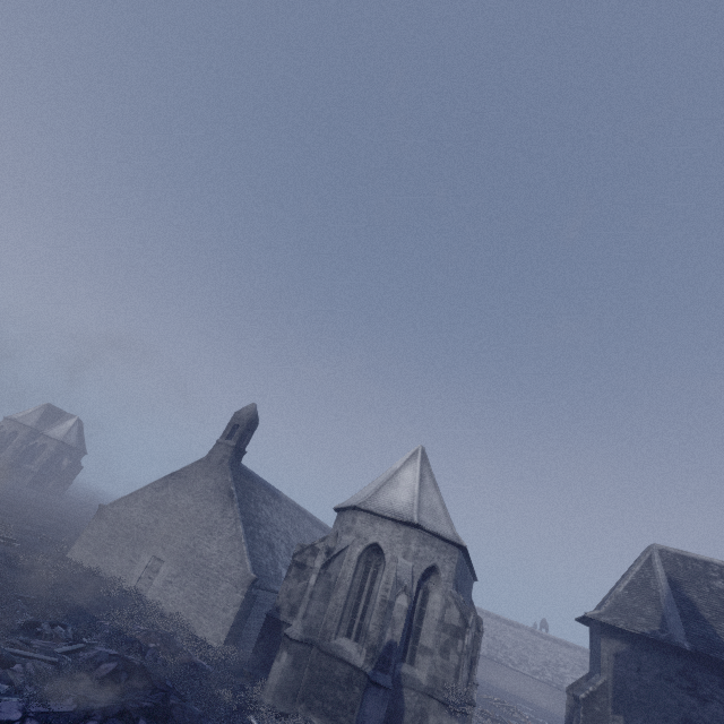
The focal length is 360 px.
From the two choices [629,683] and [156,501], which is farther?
[156,501]

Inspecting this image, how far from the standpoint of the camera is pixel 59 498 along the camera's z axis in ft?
197

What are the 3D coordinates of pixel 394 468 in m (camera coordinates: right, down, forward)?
(1.71, 5.66, 19.16)

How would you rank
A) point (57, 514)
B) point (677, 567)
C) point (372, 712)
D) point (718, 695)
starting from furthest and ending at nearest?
1. point (57, 514)
2. point (677, 567)
3. point (718, 695)
4. point (372, 712)

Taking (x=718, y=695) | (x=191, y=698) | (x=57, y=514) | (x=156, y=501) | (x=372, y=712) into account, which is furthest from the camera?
(x=57, y=514)

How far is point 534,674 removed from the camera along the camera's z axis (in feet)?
172

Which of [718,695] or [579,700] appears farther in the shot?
[579,700]

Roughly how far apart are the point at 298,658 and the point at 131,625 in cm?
673

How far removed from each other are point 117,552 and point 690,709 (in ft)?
95.7

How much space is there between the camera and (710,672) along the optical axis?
46.1 ft

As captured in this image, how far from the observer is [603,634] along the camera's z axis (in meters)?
17.0

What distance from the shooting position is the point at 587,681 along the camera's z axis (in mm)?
16516

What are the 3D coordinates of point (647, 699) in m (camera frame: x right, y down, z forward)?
(11.61, 13.72, 14.71)

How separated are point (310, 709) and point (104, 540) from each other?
18190 mm

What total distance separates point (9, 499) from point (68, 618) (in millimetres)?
33771

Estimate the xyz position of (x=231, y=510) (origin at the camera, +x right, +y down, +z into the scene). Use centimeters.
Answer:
(-794, 904, 2200)

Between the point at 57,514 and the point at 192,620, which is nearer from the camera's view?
the point at 192,620

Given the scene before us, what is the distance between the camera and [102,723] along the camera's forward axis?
7.62 m

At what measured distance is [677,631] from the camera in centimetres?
1491

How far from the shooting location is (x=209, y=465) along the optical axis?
24.8 m

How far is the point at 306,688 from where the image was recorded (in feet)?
43.2

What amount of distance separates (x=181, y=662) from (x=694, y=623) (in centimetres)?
2062

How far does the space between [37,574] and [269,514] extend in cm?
1326
